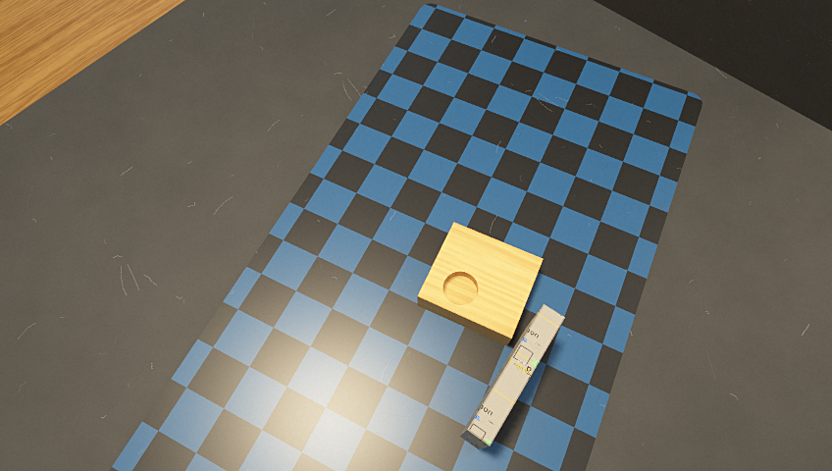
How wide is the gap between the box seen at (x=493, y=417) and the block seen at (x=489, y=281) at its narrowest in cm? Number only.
0.5
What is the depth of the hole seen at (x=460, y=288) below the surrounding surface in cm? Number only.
0.9
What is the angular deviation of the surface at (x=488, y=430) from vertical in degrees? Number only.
90
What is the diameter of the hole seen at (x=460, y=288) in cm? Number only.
2.4
